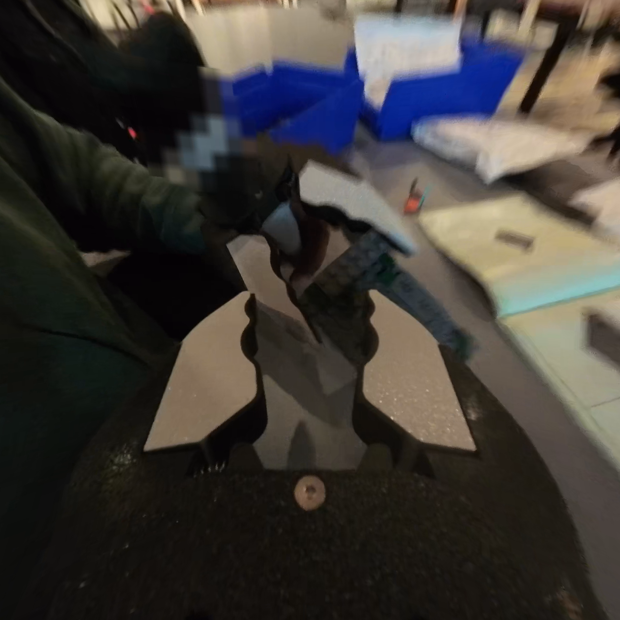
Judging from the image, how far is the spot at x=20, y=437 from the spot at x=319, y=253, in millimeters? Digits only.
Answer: 212
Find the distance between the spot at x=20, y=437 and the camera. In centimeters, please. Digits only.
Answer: 12.3
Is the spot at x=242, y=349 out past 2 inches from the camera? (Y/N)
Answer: Y.
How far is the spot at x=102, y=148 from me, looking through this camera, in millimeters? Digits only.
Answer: 302
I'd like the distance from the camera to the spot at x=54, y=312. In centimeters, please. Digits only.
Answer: 15.4
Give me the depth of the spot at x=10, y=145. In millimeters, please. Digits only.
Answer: 222
